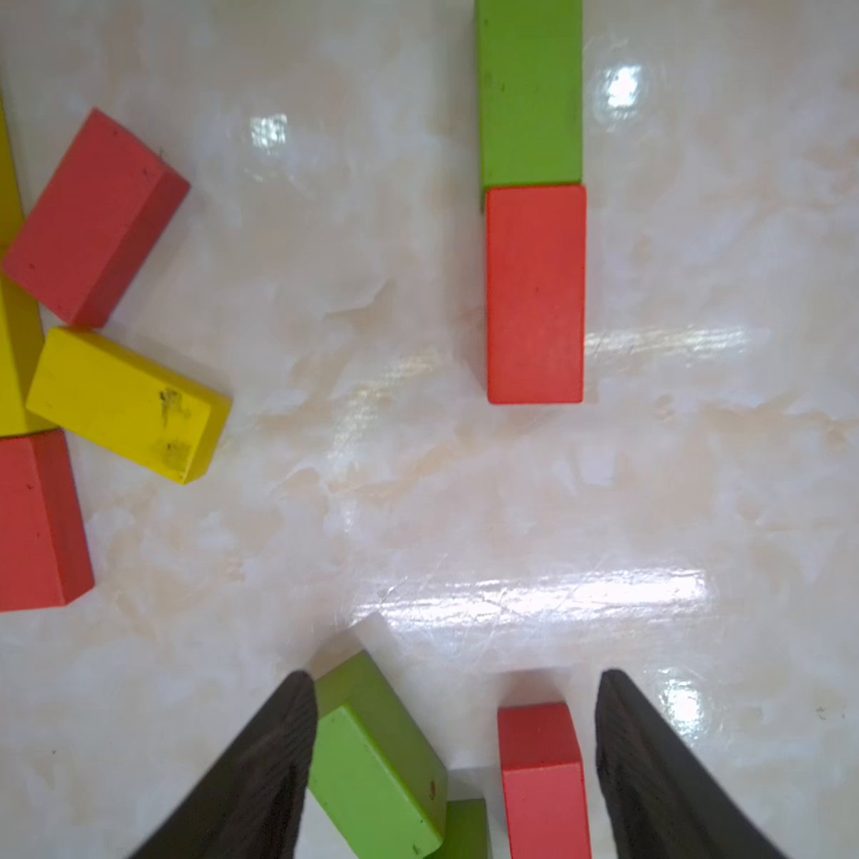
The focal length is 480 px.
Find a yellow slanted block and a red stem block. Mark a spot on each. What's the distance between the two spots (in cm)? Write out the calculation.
Yellow slanted block: at (104, 391), depth ≈ 16.5 cm
Red stem block: at (537, 744), depth ≈ 17.3 cm
Offset across the image ≈ 19.2 cm
Depth offset = 17.3 - 16.5 = 0.8 cm
Straight-line distance = √(offset across the image² + depth offset²) = √(19.2² + 0.8²) = 19.2 cm
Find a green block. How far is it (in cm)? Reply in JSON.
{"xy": [380, 779], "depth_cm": 16.6}
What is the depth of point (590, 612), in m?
0.187
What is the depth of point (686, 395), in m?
0.175
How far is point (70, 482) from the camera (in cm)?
18.2
